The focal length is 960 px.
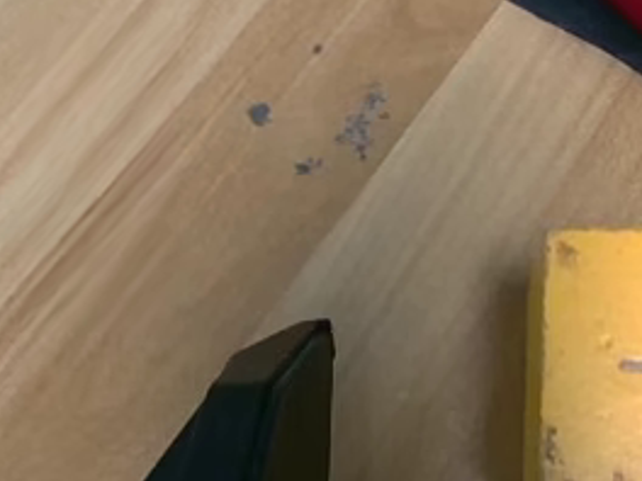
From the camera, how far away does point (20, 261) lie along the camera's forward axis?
18.2cm

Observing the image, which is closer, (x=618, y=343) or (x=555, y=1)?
(x=618, y=343)

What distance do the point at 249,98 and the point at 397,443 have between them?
0.07 meters

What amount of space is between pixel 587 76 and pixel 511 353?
0.06 m

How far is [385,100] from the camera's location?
0.19 metres

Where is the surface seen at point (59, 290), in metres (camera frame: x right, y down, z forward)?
(-0.045, 0.009, 0.180)

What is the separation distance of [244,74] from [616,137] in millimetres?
72

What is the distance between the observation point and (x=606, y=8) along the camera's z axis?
0.612ft

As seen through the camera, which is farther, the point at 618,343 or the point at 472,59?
the point at 472,59

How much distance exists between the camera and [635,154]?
0.581 feet

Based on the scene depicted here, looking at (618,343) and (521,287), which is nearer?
(618,343)

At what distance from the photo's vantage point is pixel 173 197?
18.4 centimetres

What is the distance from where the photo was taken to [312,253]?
17.7 centimetres

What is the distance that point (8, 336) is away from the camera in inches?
6.99

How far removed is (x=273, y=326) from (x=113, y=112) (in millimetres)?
52

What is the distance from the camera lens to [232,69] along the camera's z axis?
0.19 metres

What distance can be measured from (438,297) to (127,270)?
56 mm

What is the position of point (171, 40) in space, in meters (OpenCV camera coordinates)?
(-0.028, -0.038, 0.195)

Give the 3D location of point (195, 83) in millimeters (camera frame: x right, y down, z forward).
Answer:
(-23, -30, 191)

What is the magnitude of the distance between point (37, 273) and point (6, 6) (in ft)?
0.18

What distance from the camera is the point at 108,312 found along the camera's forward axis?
177mm
